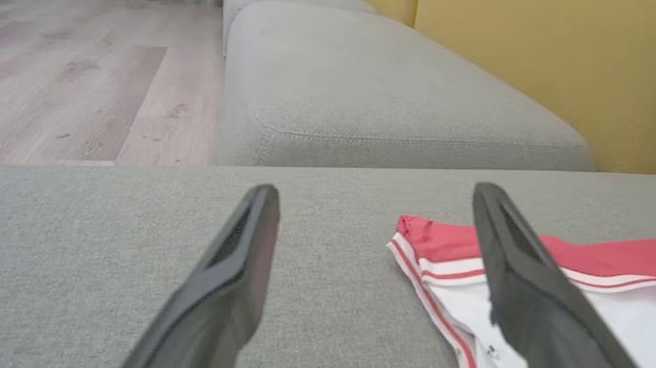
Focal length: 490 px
Quick one: depth of point column 399, row 159? A rough figure will do.
64 cm.
How far is point column 71, row 154 from me, looking through this camera? A rough figure will do.
121 cm.
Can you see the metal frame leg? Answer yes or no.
No.
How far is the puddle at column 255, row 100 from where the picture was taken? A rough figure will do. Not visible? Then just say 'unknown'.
unknown
Depth comparison between point column 290, row 231 and the yellow backrest at column 634, row 40: which is farther? Not visible? Then just say 'unknown'.
The yellow backrest at column 634, row 40.
